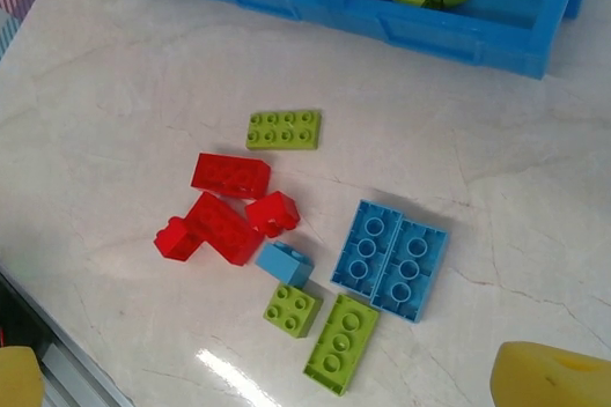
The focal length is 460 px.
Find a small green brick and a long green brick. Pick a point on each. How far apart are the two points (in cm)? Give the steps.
Small green brick: pixel (281, 128), depth ~ 38.9 cm
Long green brick: pixel (351, 322), depth ~ 32.3 cm
Offset in the image plane ~ 15.4 cm
Depth offset = 38.9 - 32.3 = 6.6 cm
Total distance = sqrt(offset in the image plane**2 + depth offset**2) = sqrt(15.4**2 + 6.6**2) = 16.8 cm
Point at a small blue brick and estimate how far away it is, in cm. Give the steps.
Position in the image: (279, 259)
Edges: (262, 250), (308, 277)
Apparent span = sqrt((308 - 262)**2 + (277 - 250)**2) = 53 px
Physical span ~ 4.1 cm
Distance = focal length * physical span / apparent span = 460 * 4.1 / 53 = 35.6 cm
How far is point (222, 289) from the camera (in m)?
0.385
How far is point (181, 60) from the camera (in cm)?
47.6
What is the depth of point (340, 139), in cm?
37.2
